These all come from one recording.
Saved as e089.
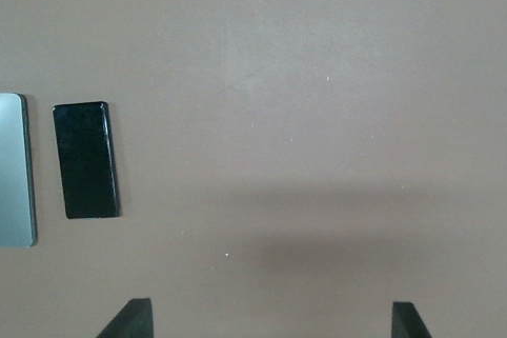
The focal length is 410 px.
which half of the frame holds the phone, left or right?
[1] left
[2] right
1
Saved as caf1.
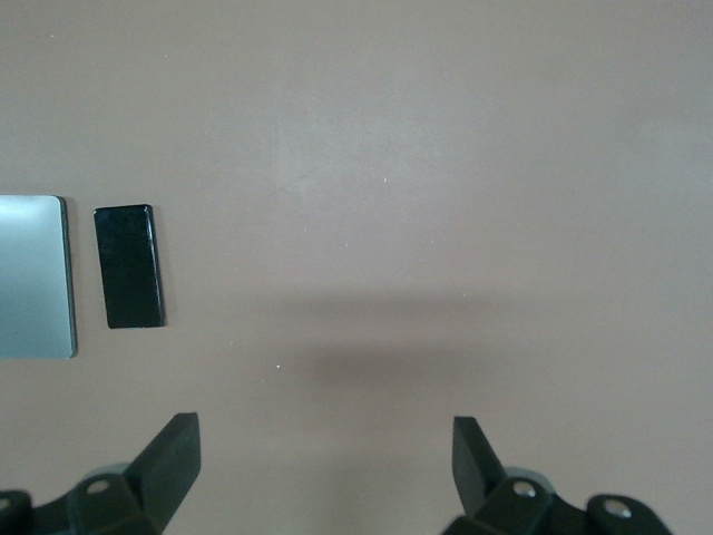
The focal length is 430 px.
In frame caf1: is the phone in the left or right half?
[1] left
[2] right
1
